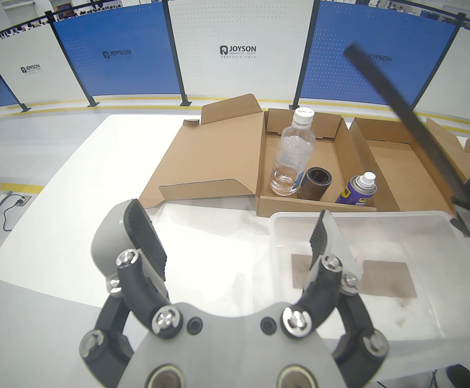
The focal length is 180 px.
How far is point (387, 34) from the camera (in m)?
1.54
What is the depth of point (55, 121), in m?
2.38
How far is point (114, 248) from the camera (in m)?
0.09
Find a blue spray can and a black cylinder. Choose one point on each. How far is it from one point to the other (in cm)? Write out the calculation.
Blue spray can: at (358, 191), depth ≈ 28.8 cm
Black cylinder: at (315, 183), depth ≈ 32.9 cm
Difference across the image ≈ 5.7 cm
Depth difference = 32.9 - 28.8 = 4.1 cm
Total distance = √(difference across the image² + depth difference²) = √(5.7² + 4.1²) = 7.0 cm
